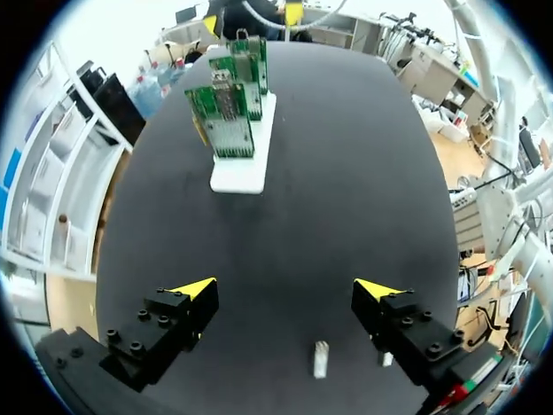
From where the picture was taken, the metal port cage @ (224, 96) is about 15 cm away.
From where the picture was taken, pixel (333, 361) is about 17 cm away.
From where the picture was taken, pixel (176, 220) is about 25 cm away.
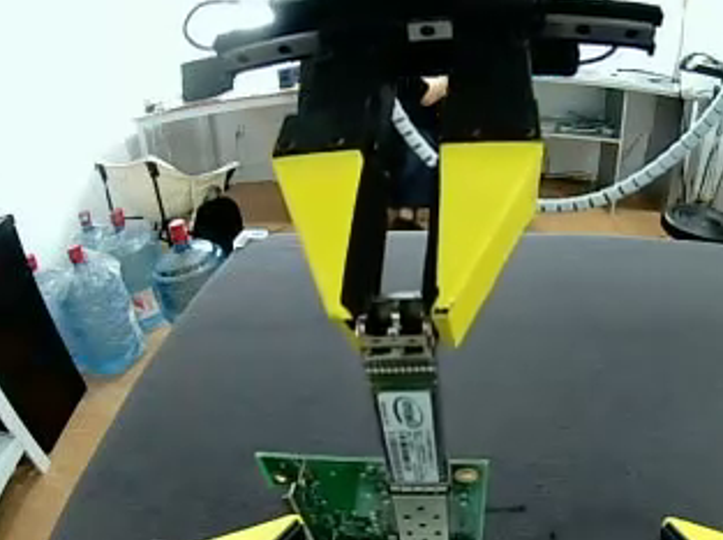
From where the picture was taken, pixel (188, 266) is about 151 cm away.
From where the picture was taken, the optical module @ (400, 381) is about 10 cm away.
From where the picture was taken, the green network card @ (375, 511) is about 13 cm away.
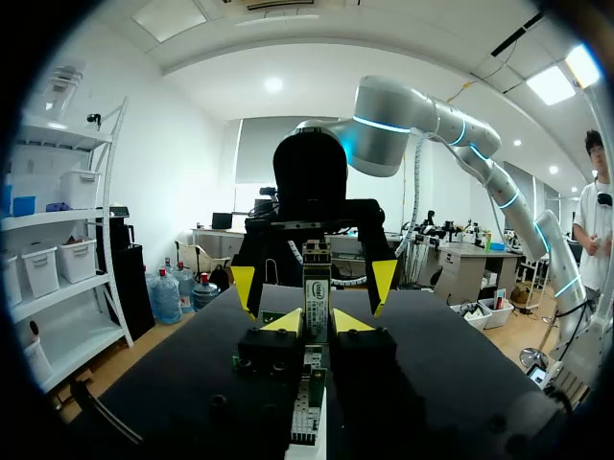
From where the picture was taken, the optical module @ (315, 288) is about 11 cm away.
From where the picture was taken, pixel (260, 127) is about 292 cm away.
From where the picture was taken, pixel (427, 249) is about 214 cm away.
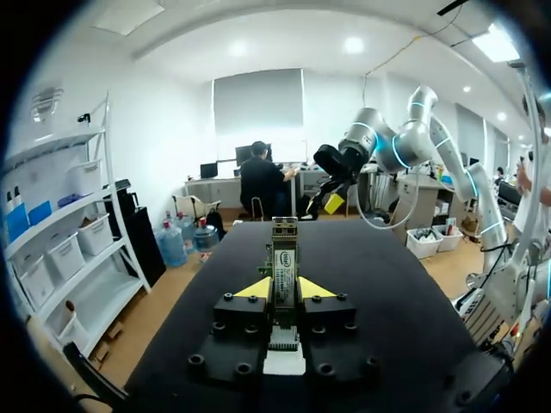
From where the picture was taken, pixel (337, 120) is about 274 cm away.
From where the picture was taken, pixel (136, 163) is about 157 cm away.
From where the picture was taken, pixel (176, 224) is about 182 cm away.
